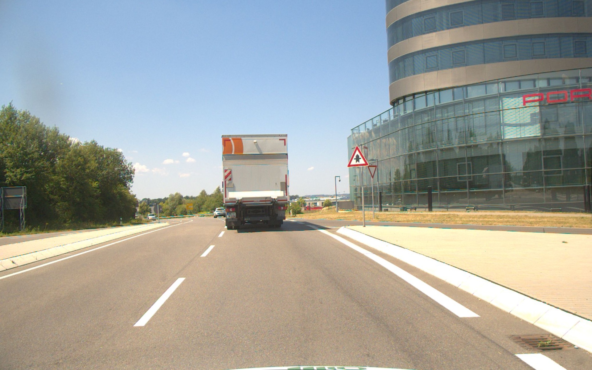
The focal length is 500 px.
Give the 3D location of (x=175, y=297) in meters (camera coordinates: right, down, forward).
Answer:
(-1.83, 1.61, 7.28)

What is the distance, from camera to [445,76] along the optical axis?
46709 millimetres

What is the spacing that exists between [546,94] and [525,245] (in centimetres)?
2662

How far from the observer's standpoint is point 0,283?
9.00 metres

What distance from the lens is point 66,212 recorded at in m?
61.0

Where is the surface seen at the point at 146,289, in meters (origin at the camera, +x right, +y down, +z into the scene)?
(-2.41, 1.62, 7.81)

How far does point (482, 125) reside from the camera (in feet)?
122

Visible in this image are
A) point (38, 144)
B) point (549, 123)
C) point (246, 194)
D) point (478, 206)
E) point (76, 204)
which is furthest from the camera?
point (76, 204)

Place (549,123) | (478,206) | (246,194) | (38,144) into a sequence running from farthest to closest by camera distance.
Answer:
(38,144)
(478,206)
(549,123)
(246,194)

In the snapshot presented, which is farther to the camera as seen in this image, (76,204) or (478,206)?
(76,204)

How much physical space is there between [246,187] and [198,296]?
11.7 m

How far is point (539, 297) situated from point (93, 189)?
2700 inches

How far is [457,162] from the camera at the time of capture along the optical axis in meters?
38.9

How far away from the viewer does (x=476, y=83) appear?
45620 millimetres

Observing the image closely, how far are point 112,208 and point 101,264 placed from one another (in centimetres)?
7206

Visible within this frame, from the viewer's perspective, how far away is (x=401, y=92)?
49.7 meters

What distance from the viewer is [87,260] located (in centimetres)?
1216

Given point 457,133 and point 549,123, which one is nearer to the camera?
point 549,123

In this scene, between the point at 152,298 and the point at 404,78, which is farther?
the point at 404,78

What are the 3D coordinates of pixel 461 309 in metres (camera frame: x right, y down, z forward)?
(2.01, 1.52, 6.24)

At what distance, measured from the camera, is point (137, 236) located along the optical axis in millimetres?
20632

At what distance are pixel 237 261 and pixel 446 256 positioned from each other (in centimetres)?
435

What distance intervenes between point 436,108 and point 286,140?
80.3 feet
